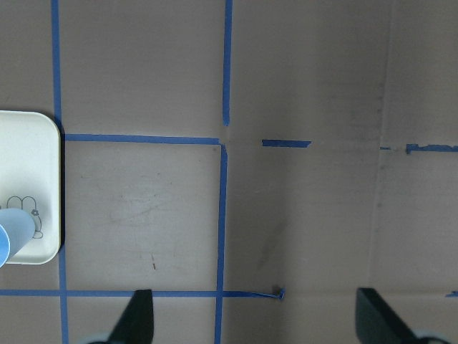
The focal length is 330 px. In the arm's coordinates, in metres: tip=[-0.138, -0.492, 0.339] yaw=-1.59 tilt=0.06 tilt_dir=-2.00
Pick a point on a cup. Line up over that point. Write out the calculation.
Cup: pixel (16, 221)
Going straight down, the gripper lands at: (227, 182)
Offset right in the image ≈ -0.285 m
Offset up in the image ≈ -0.039 m
Image right, in the arm's axes = (cos(yaw), sin(yaw)) = (cos(-1.59), sin(-1.59)) = (-0.019, -1.000)
Image up, in the arm's axes = (-sin(yaw), cos(yaw)) = (1.000, -0.019)
Move = offset right × image right + offset up × image up = -0.285 × (-0.019, -1.000) + (-0.039) × (1.000, -0.019) = (-0.034, 0.286) m
Target = tip + move = (-0.138, -0.492) + (-0.034, 0.286) = (-0.172, -0.206) m
Distance to move = √((-0.034)² + 0.286²) = 0.288 m
Lined up before moving (within 0.02 m)? 0.288 ≥ 0.02, so no
